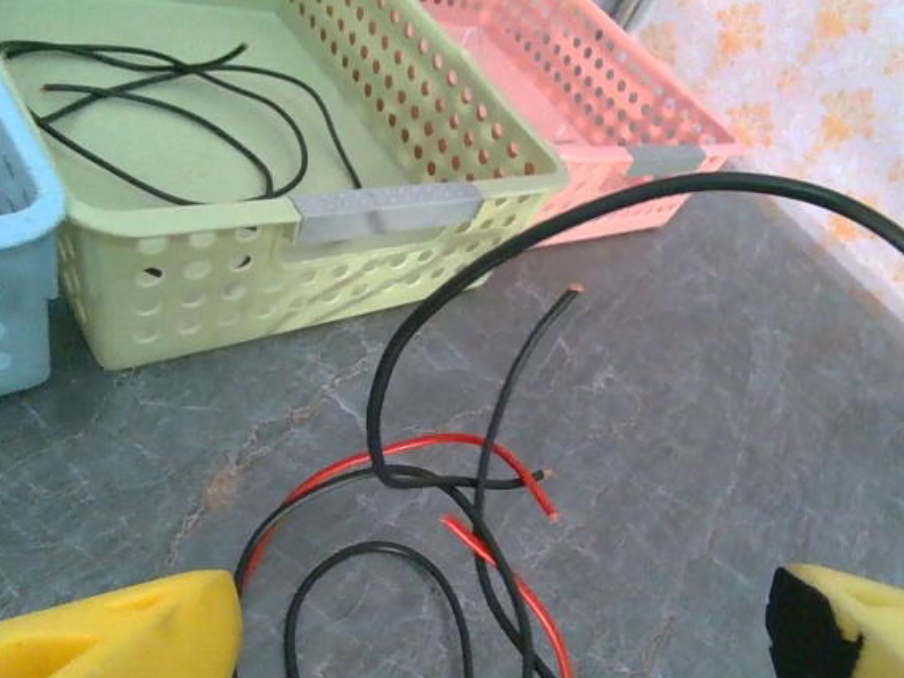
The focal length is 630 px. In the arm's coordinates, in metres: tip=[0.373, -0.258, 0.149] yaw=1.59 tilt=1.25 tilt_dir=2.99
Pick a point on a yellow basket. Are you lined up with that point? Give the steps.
Yellow basket: pixel (165, 283)
Where the gripper would land if lowered vertically: below the picture
Offset right in the picture ≈ -0.082 m
Offset up in the picture ≈ 0.121 m
Picture right, in the arm's axes = (cos(yaw), sin(yaw)) = (cos(1.59), sin(1.59)) = (-0.019, 1.000)
Picture up, in the arm's axes = (-sin(yaw), cos(yaw)) = (-1.000, -0.019)
Move = offset right × picture right + offset up × picture up = -0.082 × (-0.019, 1.000) + 0.121 × (-1.000, -0.019) = (-0.119, -0.084) m
Target = tip + move = (0.373, -0.258) + (-0.119, -0.084) = (0.254, -0.342) m
Length of the move = √((-0.119)² + (-0.084)²) = 0.146 m
Lined up (within 0.02 m)? 0.146 ≥ 0.02, so no
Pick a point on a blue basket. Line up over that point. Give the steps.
Blue basket: pixel (26, 192)
Where the gripper would land if lowered vertically: below the picture
Offset right in the picture ≈ -0.118 m
Offset up in the picture ≈ 0.114 m
Picture right, in the arm's axes = (cos(yaw), sin(yaw)) = (cos(1.59), sin(1.59)) = (-0.019, 1.000)
Picture up, in the arm's axes = (-sin(yaw), cos(yaw)) = (-1.000, -0.019)
Move = offset right × picture right + offset up × picture up = -0.118 × (-0.019, 1.000) + 0.114 × (-1.000, -0.019) = (-0.112, -0.120) m
Target = tip + move = (0.373, -0.258) + (-0.112, -0.120) = (0.261, -0.378) m
Length of the move = √((-0.112)² + (-0.120)²) = 0.164 m
Lined up already (within 0.02 m)? 0.164 ≥ 0.02, so no
